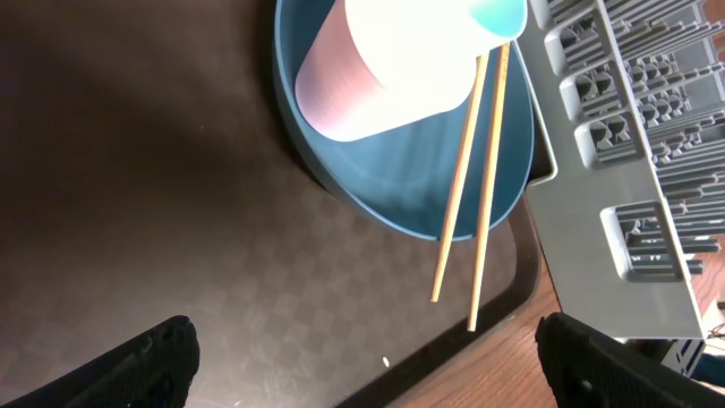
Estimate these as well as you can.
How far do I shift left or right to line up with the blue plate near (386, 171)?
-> Right by 15 millimeters
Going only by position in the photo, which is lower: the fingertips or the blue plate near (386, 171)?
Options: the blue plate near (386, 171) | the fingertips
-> the fingertips
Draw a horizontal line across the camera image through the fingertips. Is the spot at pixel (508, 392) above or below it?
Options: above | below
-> below
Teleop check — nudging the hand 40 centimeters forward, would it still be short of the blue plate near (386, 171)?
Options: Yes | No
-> No
